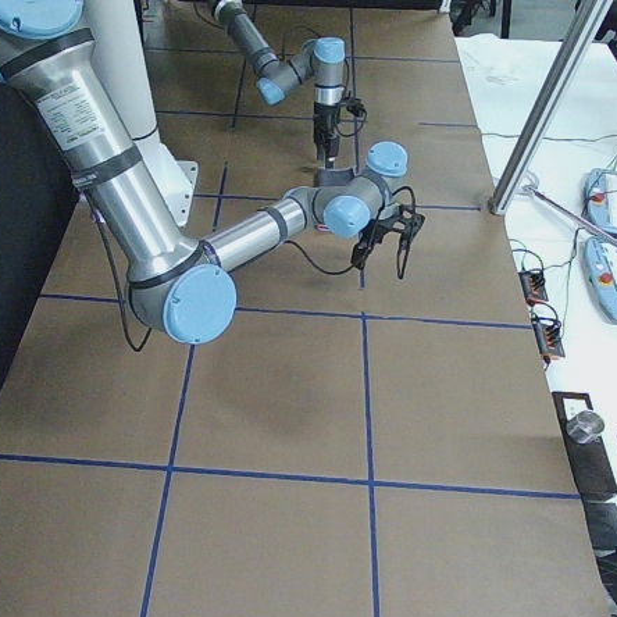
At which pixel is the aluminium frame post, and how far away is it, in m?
(584, 27), 1.026 m
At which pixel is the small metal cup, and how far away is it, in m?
(587, 427), 1.084 m
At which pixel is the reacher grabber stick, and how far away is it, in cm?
(530, 184), 165.5 cm
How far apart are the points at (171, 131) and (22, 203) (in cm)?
55.6
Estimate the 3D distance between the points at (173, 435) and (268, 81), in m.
0.991
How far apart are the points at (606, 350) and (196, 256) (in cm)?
113.9
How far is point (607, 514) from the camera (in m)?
1.040
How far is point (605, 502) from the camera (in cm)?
105.4
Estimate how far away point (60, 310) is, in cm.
124.0
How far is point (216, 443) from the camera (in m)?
1.054
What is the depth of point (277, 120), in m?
1.699
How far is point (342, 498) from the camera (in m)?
0.987
